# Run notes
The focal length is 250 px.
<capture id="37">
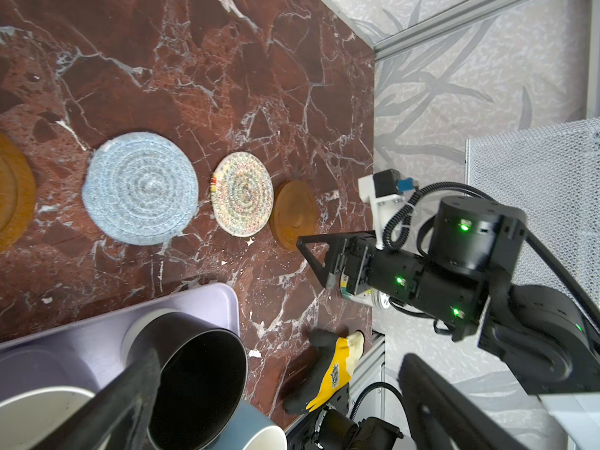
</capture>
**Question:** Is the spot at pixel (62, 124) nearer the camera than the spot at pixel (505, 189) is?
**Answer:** Yes.

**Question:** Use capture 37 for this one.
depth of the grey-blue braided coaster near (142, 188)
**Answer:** About 240 millimetres.

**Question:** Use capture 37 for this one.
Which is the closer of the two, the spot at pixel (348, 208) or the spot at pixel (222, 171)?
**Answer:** The spot at pixel (222, 171).

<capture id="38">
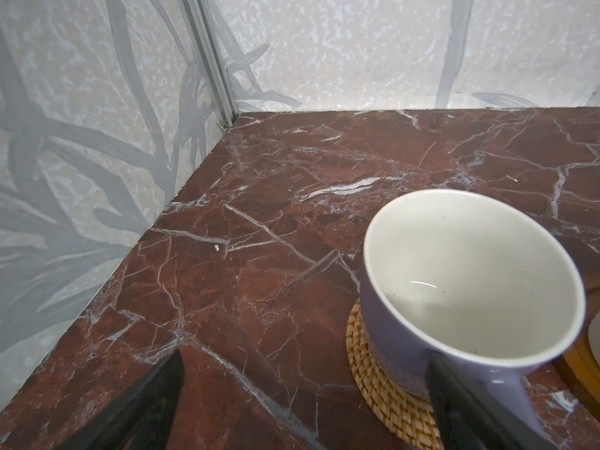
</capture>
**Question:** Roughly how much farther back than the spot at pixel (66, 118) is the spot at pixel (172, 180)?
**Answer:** About 143 millimetres.

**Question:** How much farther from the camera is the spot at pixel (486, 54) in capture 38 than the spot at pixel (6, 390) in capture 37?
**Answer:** 231 millimetres.

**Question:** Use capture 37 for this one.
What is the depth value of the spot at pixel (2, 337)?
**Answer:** About 174 millimetres.

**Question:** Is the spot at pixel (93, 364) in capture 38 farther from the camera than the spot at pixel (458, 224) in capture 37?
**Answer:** No.

